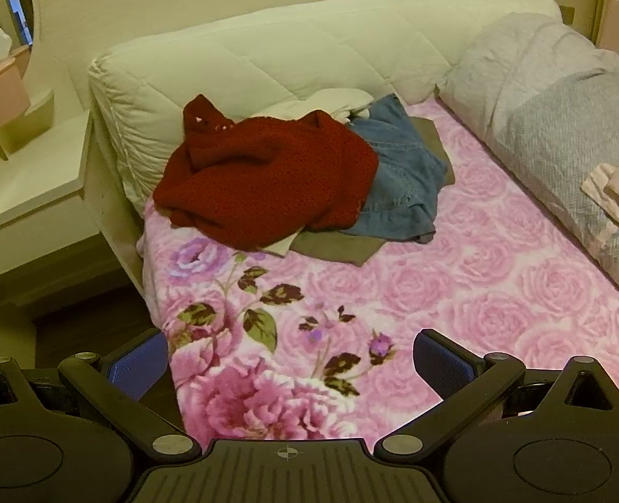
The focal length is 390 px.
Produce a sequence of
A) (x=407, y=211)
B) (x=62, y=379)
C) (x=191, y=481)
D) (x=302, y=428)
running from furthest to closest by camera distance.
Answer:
(x=407, y=211)
(x=302, y=428)
(x=62, y=379)
(x=191, y=481)

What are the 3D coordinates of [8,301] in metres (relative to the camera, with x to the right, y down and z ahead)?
(-0.911, 0.161, 0.933)

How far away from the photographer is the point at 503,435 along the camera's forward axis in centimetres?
5.8

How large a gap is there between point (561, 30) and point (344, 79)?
0.569 meters

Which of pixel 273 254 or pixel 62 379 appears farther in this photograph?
pixel 273 254

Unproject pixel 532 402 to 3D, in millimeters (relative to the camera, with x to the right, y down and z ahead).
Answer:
(56, 38, 82)

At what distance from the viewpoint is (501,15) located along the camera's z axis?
30.42 inches

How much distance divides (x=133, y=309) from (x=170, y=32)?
32.95 inches

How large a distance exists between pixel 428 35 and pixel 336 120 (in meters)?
0.362

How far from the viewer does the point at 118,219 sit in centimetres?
79.1

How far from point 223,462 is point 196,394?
0.487m

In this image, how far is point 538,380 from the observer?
0.082m

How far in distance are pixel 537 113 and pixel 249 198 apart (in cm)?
54.7

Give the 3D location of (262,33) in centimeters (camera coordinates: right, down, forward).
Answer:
(-8.9, -43.1, 68.9)

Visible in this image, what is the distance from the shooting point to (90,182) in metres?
0.660

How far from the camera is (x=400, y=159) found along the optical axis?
2.135ft

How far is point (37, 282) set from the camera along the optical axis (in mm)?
1007

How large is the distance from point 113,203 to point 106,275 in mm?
448

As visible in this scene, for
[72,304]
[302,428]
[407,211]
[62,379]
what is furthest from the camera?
[72,304]

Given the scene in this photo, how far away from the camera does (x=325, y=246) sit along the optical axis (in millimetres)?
641

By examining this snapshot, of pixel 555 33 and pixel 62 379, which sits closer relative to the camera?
pixel 62 379

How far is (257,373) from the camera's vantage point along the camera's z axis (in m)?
0.509

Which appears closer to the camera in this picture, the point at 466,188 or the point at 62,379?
the point at 62,379
